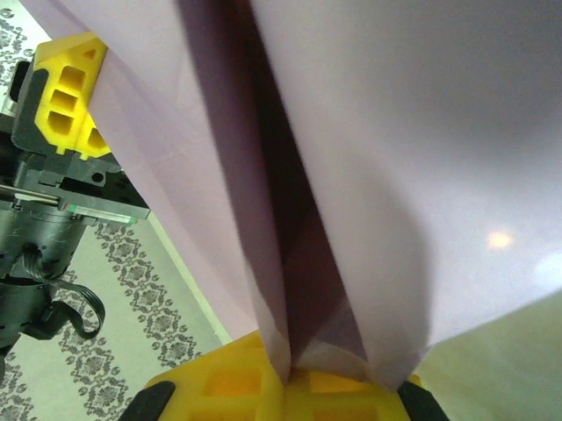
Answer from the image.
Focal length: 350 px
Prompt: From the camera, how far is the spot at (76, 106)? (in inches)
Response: 6.6 inches.

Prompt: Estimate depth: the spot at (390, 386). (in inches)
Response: Maybe 2.4 inches.

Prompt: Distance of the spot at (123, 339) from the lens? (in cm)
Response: I'd estimate 63.5 centimetres.

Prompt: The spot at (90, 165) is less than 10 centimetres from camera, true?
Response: nope

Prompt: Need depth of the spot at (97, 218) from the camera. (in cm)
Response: 20.1 centimetres or so.

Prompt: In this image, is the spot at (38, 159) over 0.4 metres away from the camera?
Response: nope

